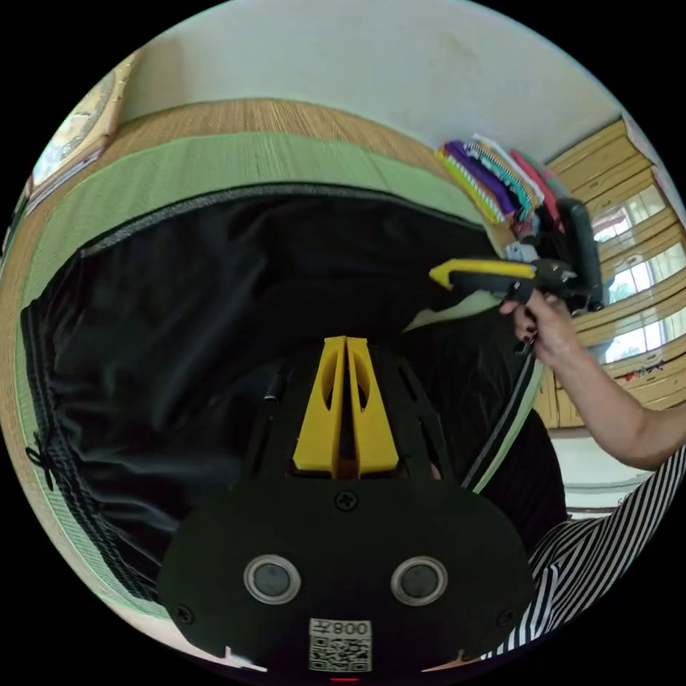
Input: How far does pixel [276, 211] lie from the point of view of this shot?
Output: 227 mm.
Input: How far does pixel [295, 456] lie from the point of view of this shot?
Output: 62 mm.
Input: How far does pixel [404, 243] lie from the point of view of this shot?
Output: 307 mm.
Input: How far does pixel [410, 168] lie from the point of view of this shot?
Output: 444 mm.
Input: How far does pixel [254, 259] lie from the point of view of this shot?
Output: 196 mm.
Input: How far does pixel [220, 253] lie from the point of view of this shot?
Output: 185 mm.
